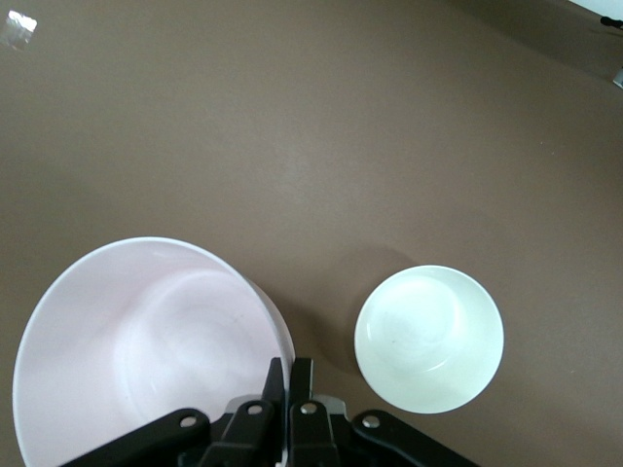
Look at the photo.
Input: Work out how far the small pale scrap at pixel x=18, y=29 is from the camera's viewpoint. I need it in centimetres. Format: JSON
Output: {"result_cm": 33.6}
Input: From this photo, how wide is the white bowl at pixel x=429, y=333? I need it in centimetres. Format: JSON
Output: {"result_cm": 12.3}
Input: I'm wondering how far the small pale scrap at pixel x=18, y=29 is from the white bowl at pixel x=429, y=333. I need it in centimetres. Format: JSON
Output: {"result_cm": 45.8}
Input: How far back from the lens is the white bowl at pixel x=429, y=333? I need it in centimetres. Format: JSON
Output: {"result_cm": 33.9}
